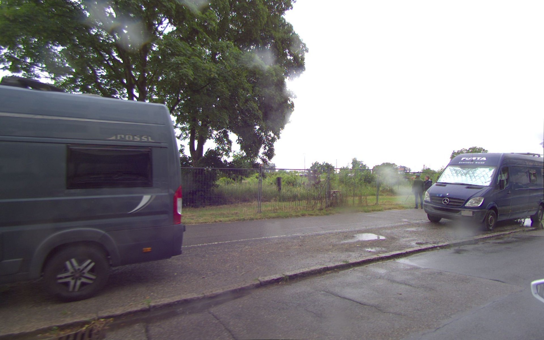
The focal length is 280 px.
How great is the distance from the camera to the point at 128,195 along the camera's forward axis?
155 inches

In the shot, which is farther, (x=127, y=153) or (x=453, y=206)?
(x=453, y=206)

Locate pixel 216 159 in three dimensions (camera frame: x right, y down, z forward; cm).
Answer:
(-350, -72, 1679)

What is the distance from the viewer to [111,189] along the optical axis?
3.84 metres

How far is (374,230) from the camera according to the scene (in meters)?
8.63

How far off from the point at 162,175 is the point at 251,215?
6.45 meters

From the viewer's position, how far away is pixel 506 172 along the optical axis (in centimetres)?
982

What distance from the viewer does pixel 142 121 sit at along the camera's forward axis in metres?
4.10

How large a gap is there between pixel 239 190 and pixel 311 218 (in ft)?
36.1

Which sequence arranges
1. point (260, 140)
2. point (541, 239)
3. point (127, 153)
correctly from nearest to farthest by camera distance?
point (127, 153) → point (541, 239) → point (260, 140)

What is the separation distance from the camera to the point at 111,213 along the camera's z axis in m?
3.87

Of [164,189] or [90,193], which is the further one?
[164,189]

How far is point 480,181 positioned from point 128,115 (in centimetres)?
1031

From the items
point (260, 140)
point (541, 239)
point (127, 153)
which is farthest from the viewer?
point (260, 140)

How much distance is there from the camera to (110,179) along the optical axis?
395cm

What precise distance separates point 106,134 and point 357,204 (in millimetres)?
12411

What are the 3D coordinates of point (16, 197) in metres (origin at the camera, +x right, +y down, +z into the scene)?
(-3.08, 0.29, 3.34)

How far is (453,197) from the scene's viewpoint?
9.27 meters

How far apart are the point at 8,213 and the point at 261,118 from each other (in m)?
11.6

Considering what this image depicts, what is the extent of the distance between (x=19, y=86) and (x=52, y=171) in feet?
3.51

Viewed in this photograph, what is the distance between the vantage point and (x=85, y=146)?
12.2 feet

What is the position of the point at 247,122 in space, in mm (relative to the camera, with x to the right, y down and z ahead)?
(-1173, -2102, 12403)
